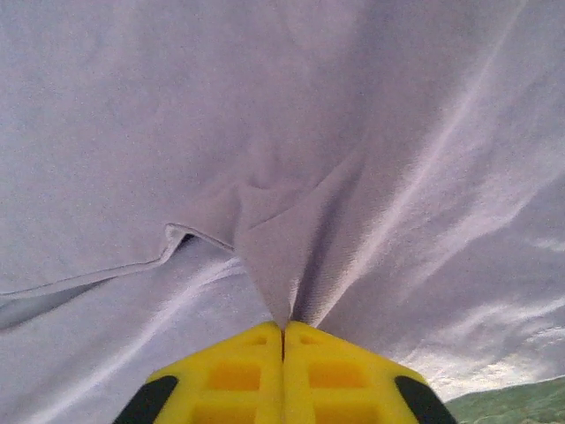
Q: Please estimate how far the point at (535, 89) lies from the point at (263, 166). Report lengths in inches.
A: 3.8 inches
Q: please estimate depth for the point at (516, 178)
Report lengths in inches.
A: 4.8 inches
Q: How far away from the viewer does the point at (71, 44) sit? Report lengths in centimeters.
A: 12.8 centimeters
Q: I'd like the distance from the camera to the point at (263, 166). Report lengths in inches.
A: 5.2 inches
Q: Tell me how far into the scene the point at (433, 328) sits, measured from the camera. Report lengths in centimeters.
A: 13.9 centimeters
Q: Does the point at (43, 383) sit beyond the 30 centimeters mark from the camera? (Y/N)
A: N
